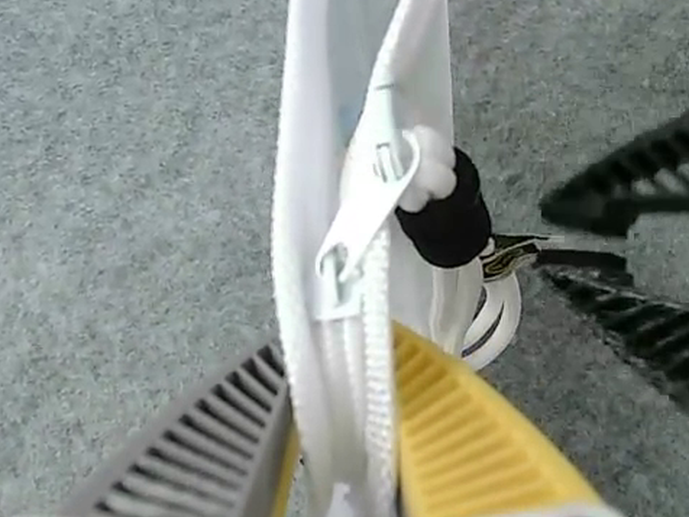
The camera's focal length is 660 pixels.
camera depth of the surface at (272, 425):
9 cm.
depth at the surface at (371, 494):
10 cm.
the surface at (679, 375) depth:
11 cm.
